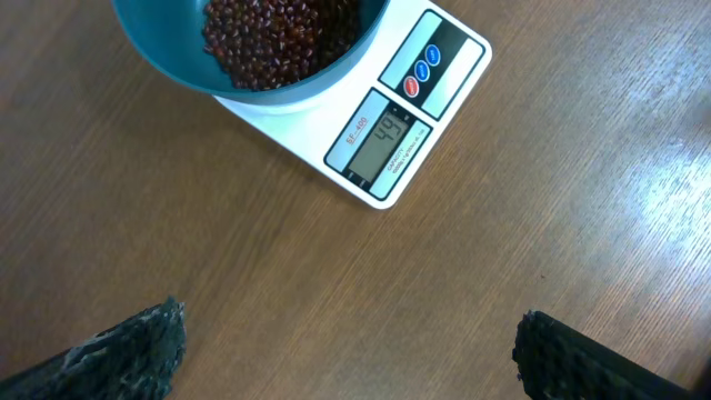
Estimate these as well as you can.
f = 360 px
(1) Hey, is the hand aimed at the display to within about 5 cm?
Solution: yes
(2) Are the gripper fingertips closer than 9 cm to the white scale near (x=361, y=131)?
Solution: no
(3) Robot, how far forward along the approach axis is the display from your fingertips, in cm? Roughly is fine. Use a full sentence.
Solution: Along the tool axis, the display sits beyond the tool tip by 20 cm.
